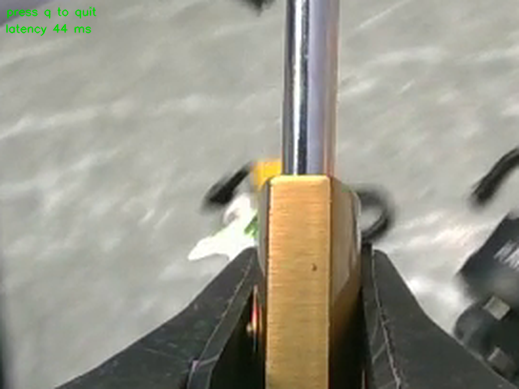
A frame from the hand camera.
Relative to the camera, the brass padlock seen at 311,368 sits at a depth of 0.099 metres.
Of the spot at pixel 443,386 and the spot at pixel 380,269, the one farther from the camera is the spot at pixel 380,269.
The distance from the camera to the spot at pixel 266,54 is 0.558 metres.
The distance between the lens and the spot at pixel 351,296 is 0.110 metres.
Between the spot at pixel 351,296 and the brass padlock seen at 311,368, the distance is 0.015 metres.
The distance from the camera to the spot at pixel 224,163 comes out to 0.525 metres.
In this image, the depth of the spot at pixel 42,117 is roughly 0.613 metres.
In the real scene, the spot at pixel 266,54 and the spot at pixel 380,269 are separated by 0.446 metres, point to point.
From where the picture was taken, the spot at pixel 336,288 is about 0.104 metres away.
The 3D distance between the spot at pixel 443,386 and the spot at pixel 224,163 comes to 0.450 metres.
